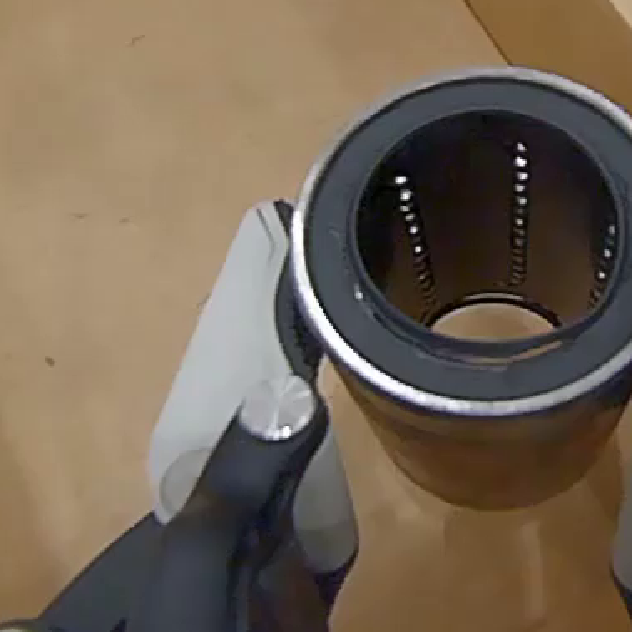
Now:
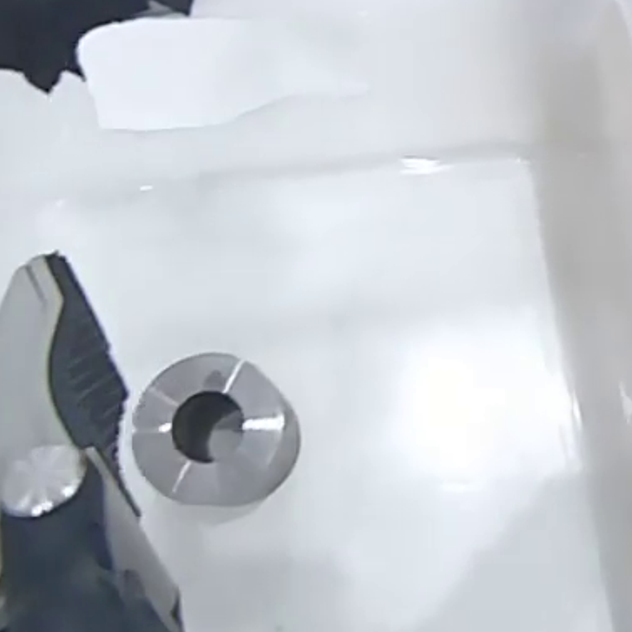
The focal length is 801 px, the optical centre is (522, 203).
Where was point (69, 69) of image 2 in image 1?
out of view
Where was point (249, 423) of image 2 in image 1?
out of view
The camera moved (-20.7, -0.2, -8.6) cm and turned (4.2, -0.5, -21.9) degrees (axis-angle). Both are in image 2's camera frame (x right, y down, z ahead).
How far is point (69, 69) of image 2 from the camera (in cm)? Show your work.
In image 1: out of view, so can't triangulate
Depth by eye ~ 20.6 cm
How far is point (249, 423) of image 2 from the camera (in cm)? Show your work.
In image 1: out of view, so can't triangulate
Depth by eye ~ 20.5 cm
